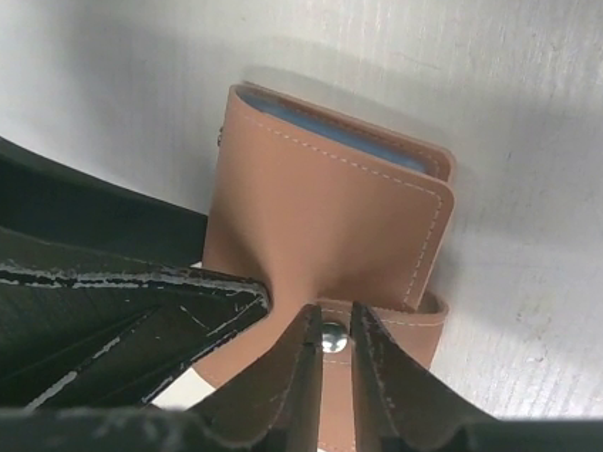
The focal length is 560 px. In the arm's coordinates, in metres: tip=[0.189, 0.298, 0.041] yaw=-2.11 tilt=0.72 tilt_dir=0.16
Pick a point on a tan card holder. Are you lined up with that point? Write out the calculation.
Tan card holder: at (334, 215)
Spot straight below the gripper: (350, 304)
Error right in the picture: about -0.005 m
Error up in the picture: about 0.025 m
Picture right, in the arm's axes = (cos(yaw), sin(yaw)) = (cos(-2.11), sin(-2.11)) = (-0.513, -0.858)
Picture up, in the arm's axes = (-sin(yaw), cos(yaw)) = (0.858, -0.513)
Move = error right * picture right + error up * picture up = -0.005 * (-0.513, -0.858) + 0.025 * (0.858, -0.513) = (0.024, -0.009) m
Goal = tip + move = (0.189, 0.298) + (0.024, -0.009) = (0.213, 0.289) m
Length of the move = sqrt(0.024^2 + (-0.009)^2) = 0.026 m
Lined up (within 0.02 m)? 0.026 >= 0.02, so no
